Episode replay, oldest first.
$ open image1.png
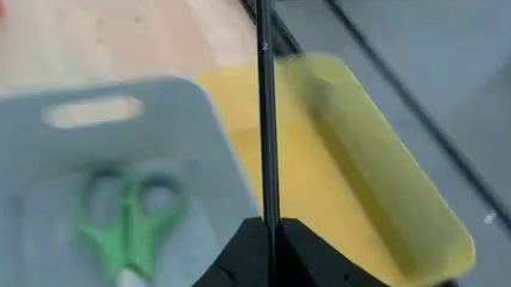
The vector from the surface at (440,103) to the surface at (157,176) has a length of 176 cm.
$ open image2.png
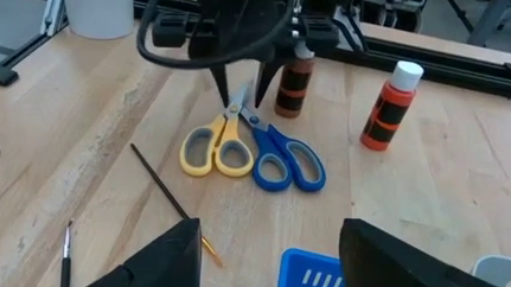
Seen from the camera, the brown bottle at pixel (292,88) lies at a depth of 44 cm.
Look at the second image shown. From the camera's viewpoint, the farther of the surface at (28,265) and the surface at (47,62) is the surface at (47,62).
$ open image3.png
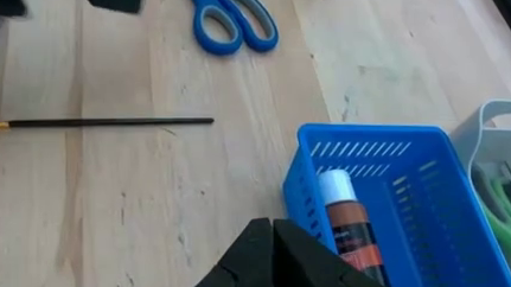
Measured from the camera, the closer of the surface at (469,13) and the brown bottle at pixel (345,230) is the brown bottle at pixel (345,230).
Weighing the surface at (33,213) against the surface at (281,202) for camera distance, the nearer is the surface at (33,213).
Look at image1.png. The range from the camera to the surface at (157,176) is 28 cm.
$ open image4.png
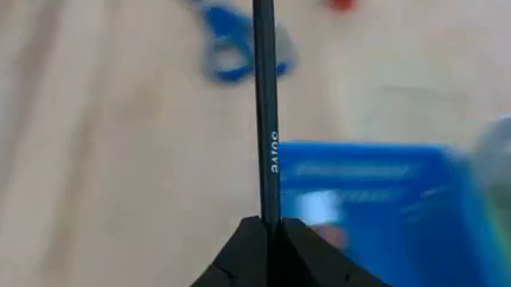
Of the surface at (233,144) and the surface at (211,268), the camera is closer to the surface at (211,268).
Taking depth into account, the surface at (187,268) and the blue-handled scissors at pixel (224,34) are 21 cm apart.
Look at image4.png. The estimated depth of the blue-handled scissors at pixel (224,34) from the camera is 34 cm.
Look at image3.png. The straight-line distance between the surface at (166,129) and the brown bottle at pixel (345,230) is 13 cm.
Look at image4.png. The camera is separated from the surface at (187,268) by 23 cm.
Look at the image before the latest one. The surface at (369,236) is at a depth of 23 cm.
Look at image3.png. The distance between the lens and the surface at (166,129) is 26 cm.
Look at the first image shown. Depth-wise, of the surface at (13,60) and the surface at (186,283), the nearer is the surface at (186,283).
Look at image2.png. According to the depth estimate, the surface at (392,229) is 36 cm from the camera.
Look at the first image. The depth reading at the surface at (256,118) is 33 cm.
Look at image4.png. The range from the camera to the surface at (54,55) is 31 cm.
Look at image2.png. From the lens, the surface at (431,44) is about 70 cm away.
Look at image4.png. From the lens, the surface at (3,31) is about 32 cm away.
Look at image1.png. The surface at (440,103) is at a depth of 178 cm.
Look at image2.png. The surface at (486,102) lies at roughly 59 cm from the camera.
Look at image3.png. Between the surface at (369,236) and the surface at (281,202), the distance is 6 cm.
